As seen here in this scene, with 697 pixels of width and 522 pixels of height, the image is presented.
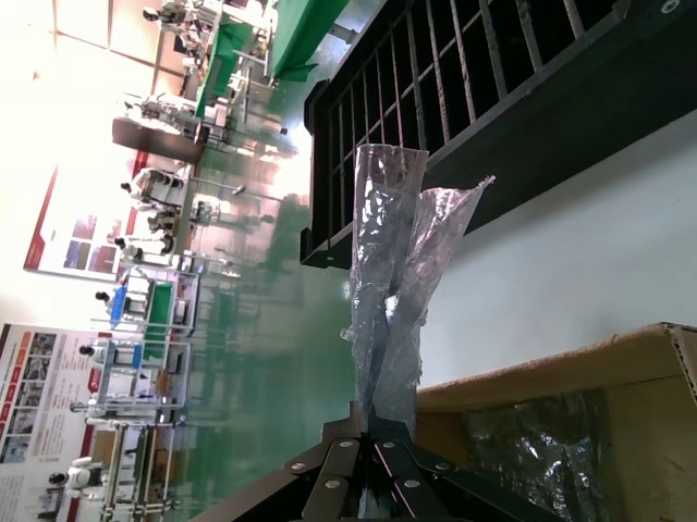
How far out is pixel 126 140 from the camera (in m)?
6.874

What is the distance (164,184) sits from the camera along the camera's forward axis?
453.2 centimetres

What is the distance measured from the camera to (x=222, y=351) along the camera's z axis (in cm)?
497.8

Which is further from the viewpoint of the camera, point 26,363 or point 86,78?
point 86,78

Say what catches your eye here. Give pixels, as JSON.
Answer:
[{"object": "packaging", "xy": [388, 250]}]

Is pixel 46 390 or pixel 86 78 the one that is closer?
pixel 46 390

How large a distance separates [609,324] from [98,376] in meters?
7.414

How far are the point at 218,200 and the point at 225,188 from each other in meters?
0.389

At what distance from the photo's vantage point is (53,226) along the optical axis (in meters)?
6.699

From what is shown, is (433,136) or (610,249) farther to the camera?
(433,136)

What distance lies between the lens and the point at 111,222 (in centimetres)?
705.1

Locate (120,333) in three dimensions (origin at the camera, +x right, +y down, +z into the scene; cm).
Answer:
(-329.0, 108.7, 619.8)

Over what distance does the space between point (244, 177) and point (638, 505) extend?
5.418 metres

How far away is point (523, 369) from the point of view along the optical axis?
291mm

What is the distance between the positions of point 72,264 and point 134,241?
3.521 feet

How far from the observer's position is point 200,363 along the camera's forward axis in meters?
5.865

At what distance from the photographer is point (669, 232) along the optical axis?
0.365 metres

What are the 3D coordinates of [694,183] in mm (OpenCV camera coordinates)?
(293, -64, 355)
